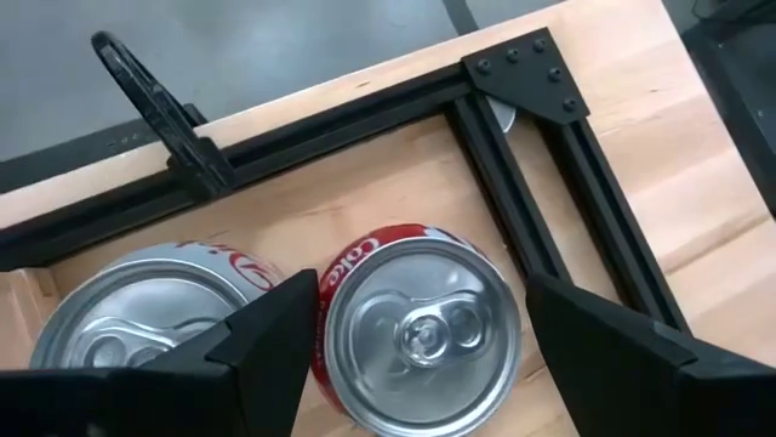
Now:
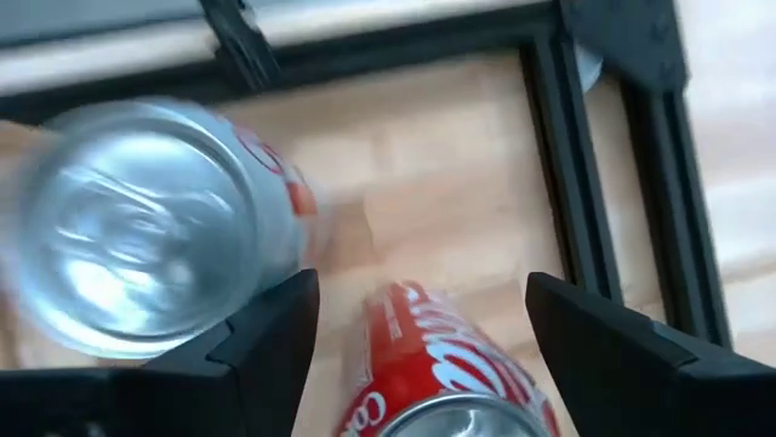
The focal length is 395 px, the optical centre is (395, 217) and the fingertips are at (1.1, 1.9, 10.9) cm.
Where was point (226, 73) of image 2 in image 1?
[184, 185]
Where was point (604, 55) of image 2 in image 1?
[515, 102]
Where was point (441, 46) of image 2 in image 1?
[377, 121]
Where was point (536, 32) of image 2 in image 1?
[453, 93]
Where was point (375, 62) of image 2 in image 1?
[320, 145]
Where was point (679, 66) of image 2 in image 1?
[578, 100]
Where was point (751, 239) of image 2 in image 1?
[679, 232]
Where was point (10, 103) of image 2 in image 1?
out of view
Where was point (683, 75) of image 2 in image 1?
[583, 108]
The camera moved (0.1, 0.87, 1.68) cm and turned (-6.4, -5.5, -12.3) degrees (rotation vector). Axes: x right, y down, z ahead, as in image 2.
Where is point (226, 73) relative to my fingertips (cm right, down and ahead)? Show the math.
Same point in image 1: (184, 185)
Lens distortion: small
With the camera's turn undone = (184, 185) rotated by (6.4, 5.5, 12.3) degrees = (242, 103)
Disparity in y = 103 - 73 = 30 px
Pixels from centre = 103 - 217 = -114 px
Depth = (focal length * move down - pixels from centre * move ahead) / disparity = (395 * 0.87 - (-114) * 1.68) / 30 = (343.65 - (-191.52)) / 30 = 535.17 / 30 = 17.8 cm
Right of the camera ~ -7.8 cm
Down from the camera ~ -6.6 cm
Offset = (right, down, depth) - fingertips = (-7.8, -6.6, 17.8) - (1.1, 1.9, 10.9) = (-8.9, -8.5, 6.9) cm
Between the fingers? no
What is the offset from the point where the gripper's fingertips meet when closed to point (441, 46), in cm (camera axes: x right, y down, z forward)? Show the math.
Same point in image 1: (377, 121)
Lens distortion: small
With the camera's turn undone = (377, 121) rotated by (6.4, 5.5, 12.3) degrees = (441, 75)
Disparity in y = 75 - 46 = 29 px
Pixels from centre = 75 - 217 = -142 px
Depth = (focal length * move down - pixels from centre * move ahead) / disparity = (395 * 0.87 - (-142) * 1.68) / 29 = (343.65 - (-238.56)) / 29 = 582.21 / 29 = 20.1 cm
Right of the camera = (x - centre x) * depth / focal length = (441 - 395) * 20.1 / 395 = 2.3 cm
Down from the camera = (y - centre y) * depth / focal length = (46 - 217) * 20.1 / 395 = -8.7 cm
Offset = (right, down, depth) - fingertips = (2.3, -8.7, 20.1) - (1.1, 1.9, 10.9) = (1.2, -10.6, 9.2) cm
Between the fingers? no
